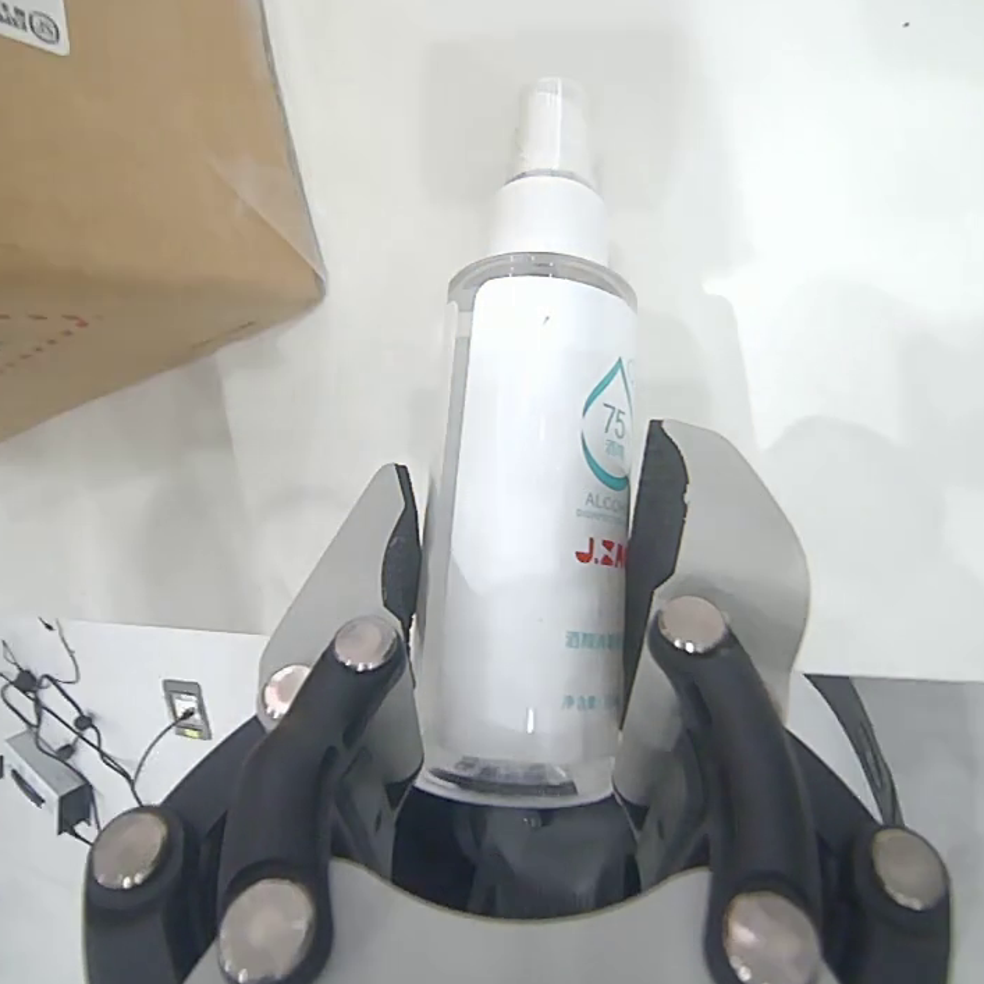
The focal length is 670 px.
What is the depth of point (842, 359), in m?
0.15
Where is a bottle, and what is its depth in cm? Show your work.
Position in the image: (525, 524)
Endpoints: (444, 437), (632, 446)
Span in the image = √((632 − 444)² + (446 − 437)²) = 188 px
True span ≈ 3.3 cm
Depth = focal length × true span / span in the image = 670 × 3.3 / 188 = 11.8 cm
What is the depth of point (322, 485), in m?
0.23
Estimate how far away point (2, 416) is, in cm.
26.2
